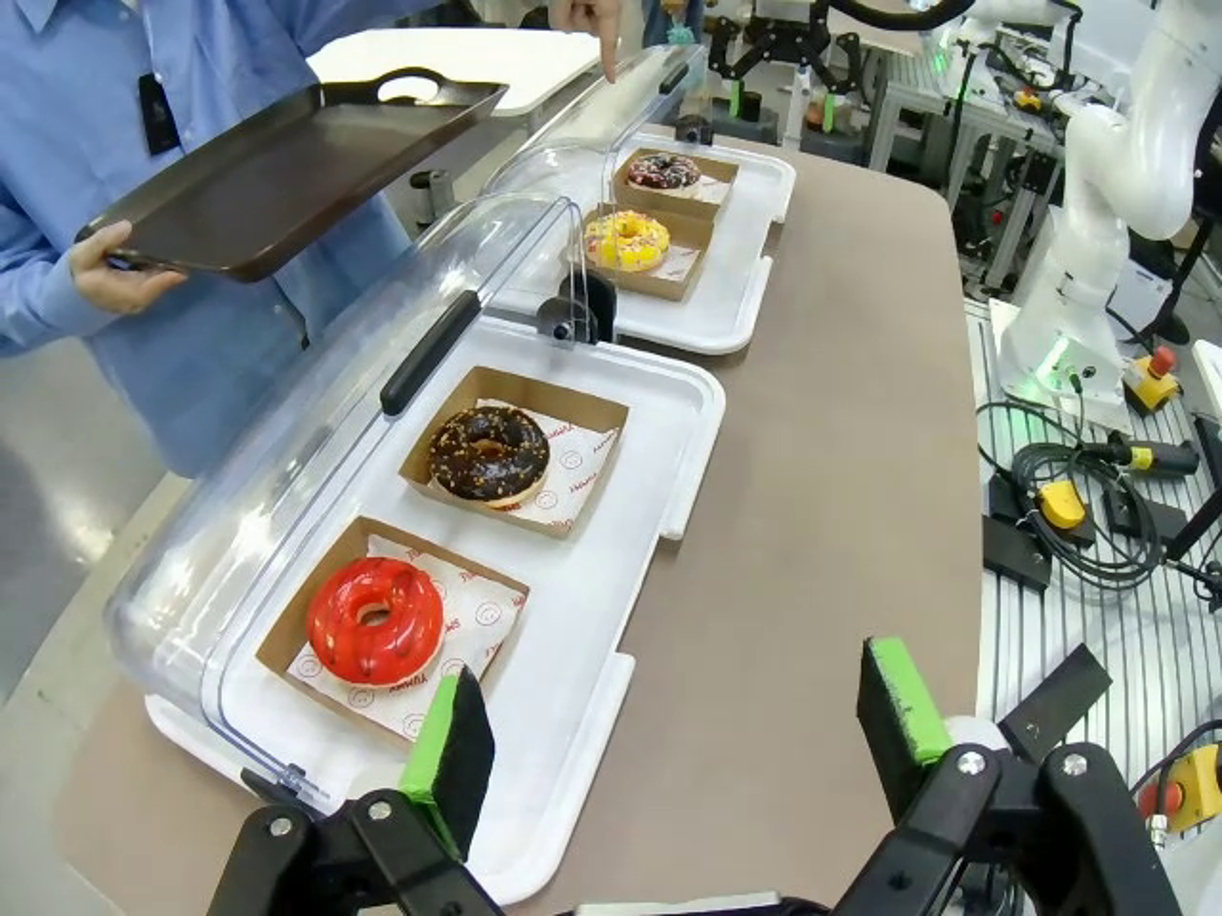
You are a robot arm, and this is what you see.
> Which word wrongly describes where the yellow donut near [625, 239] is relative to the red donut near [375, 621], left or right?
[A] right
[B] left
B
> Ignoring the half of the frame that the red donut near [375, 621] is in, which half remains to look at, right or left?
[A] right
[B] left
A
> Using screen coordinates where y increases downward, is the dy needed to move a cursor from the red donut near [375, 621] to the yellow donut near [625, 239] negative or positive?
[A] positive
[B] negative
B
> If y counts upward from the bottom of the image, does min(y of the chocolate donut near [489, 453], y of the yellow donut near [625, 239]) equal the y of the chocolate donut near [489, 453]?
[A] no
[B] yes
B
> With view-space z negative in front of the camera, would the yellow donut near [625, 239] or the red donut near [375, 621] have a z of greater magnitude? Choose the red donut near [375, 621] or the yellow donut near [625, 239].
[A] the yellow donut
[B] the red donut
A
